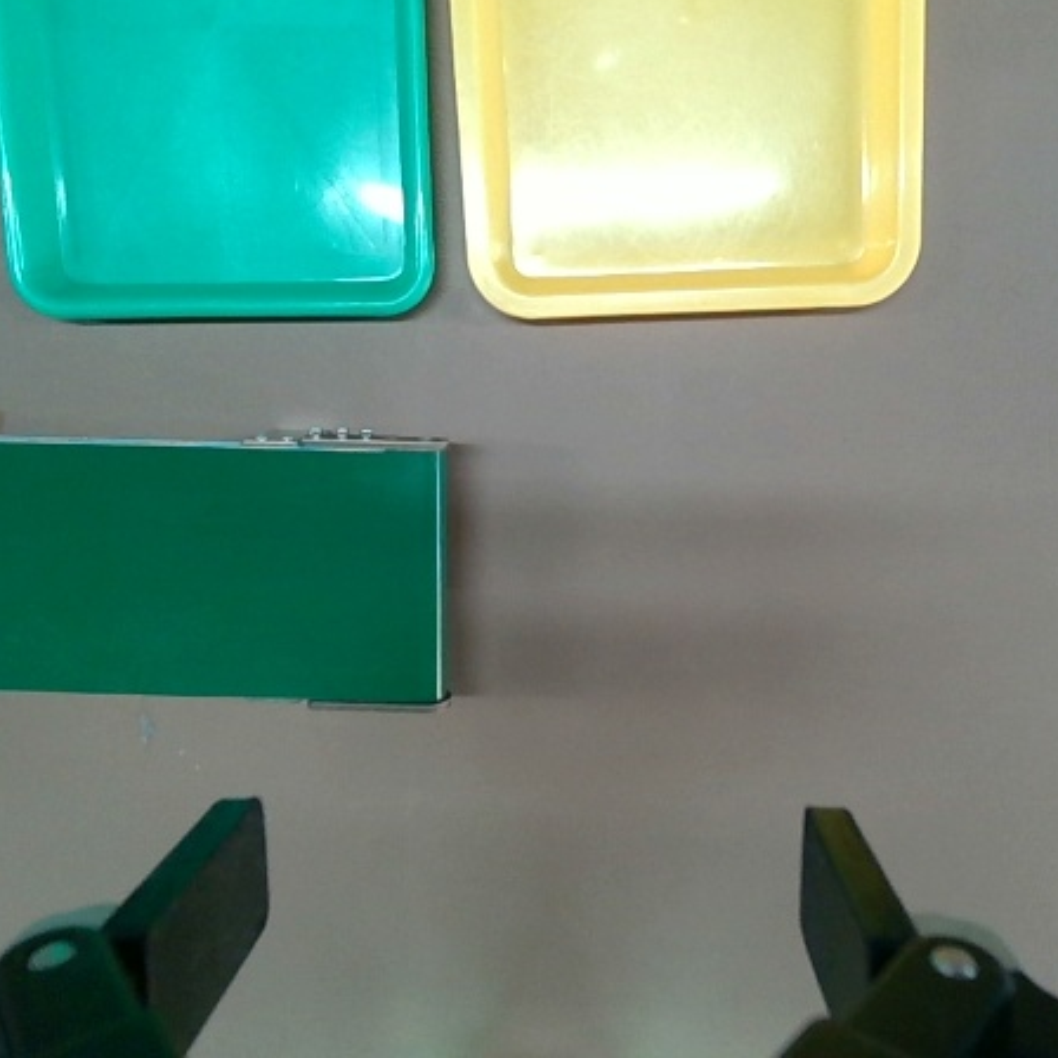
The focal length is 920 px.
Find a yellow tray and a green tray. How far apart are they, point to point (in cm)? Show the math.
Yellow tray: pixel (688, 95), depth ≈ 54.1 cm
Green tray: pixel (211, 107), depth ≈ 54.3 cm
Gap in the image plane ≈ 28.5 cm
Depth gap = 54.3 − 54.1 = 0.2 cm
Distance = √(gap in the image plane² + depth gap²) = √(28.5² + 0.2²) = 28.5 cm
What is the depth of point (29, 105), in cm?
53.6
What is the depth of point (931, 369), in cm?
56.6
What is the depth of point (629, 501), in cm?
58.2
